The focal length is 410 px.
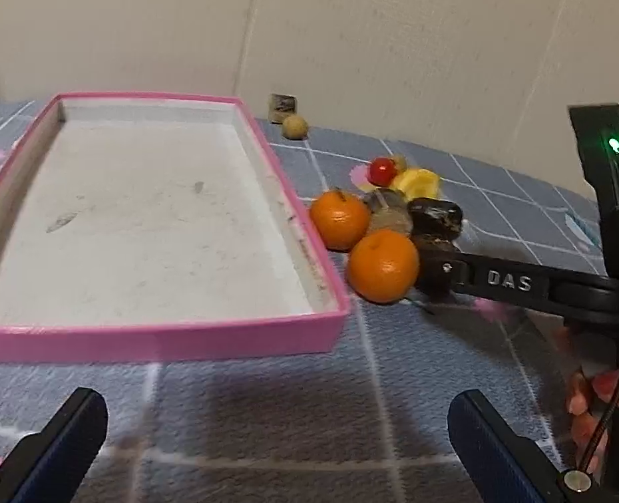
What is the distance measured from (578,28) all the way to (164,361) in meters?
0.656

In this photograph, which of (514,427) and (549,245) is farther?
(549,245)

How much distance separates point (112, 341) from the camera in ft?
0.478

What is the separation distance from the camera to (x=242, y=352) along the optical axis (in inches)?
6.98

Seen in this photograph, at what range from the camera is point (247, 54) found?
0.417 m

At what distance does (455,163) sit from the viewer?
0.502 m

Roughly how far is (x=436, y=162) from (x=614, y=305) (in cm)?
37.6

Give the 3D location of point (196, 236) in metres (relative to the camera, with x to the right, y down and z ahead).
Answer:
(-0.070, -0.010, 0.246)

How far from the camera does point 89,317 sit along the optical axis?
0.572 feet

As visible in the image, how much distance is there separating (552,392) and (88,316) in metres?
0.270

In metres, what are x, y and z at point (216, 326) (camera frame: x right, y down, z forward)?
(-0.037, 0.030, 0.158)

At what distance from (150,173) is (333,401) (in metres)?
0.218

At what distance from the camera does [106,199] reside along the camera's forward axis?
25.2 cm

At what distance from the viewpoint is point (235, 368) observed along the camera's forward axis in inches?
6.96

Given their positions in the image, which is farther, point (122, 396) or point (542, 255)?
point (542, 255)

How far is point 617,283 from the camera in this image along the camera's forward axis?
0.133m

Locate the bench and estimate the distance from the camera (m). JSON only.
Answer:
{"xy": [254, 393], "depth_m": 0.169}

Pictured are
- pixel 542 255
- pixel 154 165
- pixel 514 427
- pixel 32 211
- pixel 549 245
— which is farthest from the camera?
pixel 549 245
